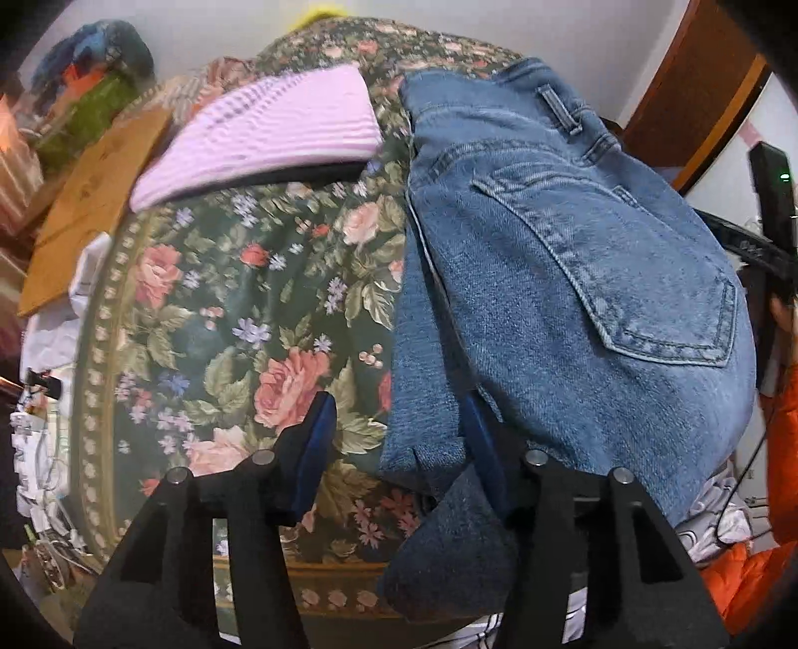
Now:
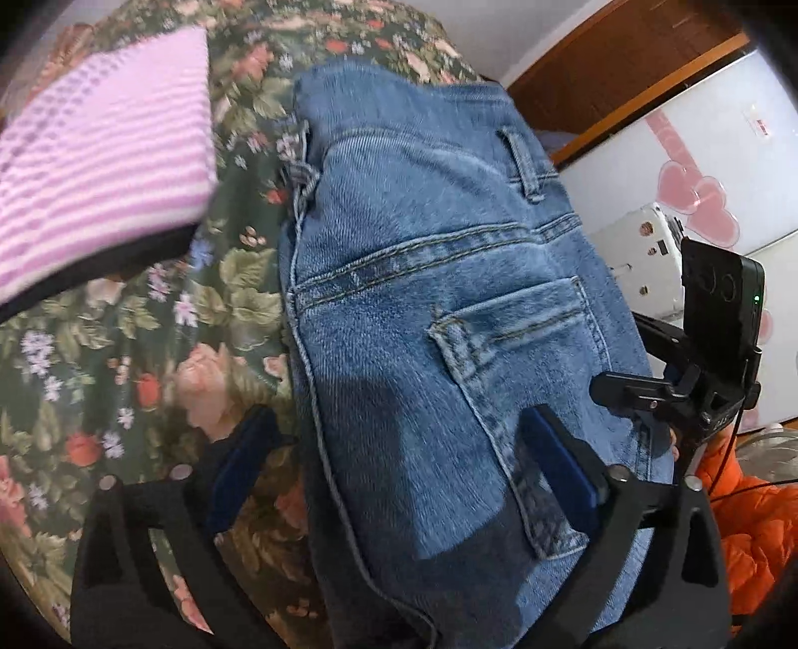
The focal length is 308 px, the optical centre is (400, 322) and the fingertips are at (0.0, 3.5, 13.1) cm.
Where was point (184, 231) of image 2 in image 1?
[358, 165]
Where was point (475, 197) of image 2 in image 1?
[510, 129]
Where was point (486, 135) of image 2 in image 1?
[529, 100]
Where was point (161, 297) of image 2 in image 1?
[339, 195]
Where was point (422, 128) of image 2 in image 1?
[473, 100]
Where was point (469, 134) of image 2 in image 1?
[513, 101]
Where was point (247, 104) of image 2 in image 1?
[396, 111]
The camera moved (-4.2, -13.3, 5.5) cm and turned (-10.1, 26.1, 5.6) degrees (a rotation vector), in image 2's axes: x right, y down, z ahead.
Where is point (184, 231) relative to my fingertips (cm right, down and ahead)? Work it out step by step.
Same point in image 1: (358, 165)
Lens distortion: too large to triangulate
Depth ~ 13.3 cm
Right of the camera ~ -11.9 cm
Down from the camera ~ -5.0 cm
From the fingertips = (right, down, depth) - fingertips = (-11.9, -5.0, 13.3) - (0.0, 3.5, 13.1) = (-11.9, -8.5, 0.2) cm
If I closed now, would that point be between the fingertips? no
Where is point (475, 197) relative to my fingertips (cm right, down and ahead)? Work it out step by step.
Same point in image 1: (510, 129)
Lens distortion: too large to triangulate
Depth ~ 11.9 cm
Right of the camera ~ 3.1 cm
Down from the camera ~ -5.2 cm
From the fingertips = (right, down, depth) - fingertips = (3.1, -5.2, 11.9) - (0.0, 3.5, 13.1) = (3.1, -8.7, -1.2) cm
If I closed now, would that point be between the fingertips? no
